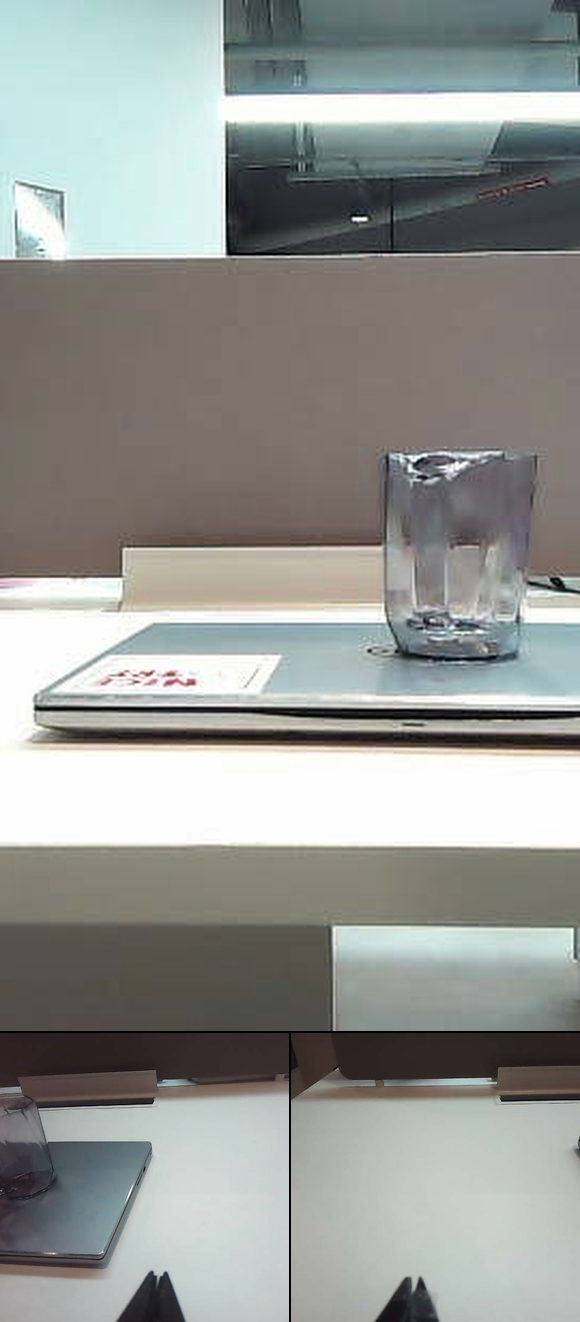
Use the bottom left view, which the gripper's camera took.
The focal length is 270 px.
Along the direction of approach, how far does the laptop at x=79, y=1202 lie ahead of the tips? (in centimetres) Approx. 19.2 cm.
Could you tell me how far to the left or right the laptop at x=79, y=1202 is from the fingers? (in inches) 4.6 in to the left.
